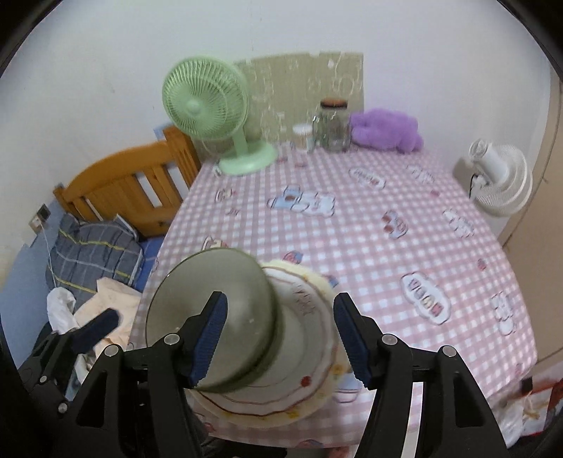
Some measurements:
Of the two, point (165, 350) and point (108, 327), the farther is point (108, 327).
Depth comparison of point (251, 217) and point (322, 357): the farther is point (251, 217).
Out of point (338, 398) and point (207, 126), closest to the camera is point (338, 398).
From the viewpoint of this photo, point (410, 196) is 16 inches away.
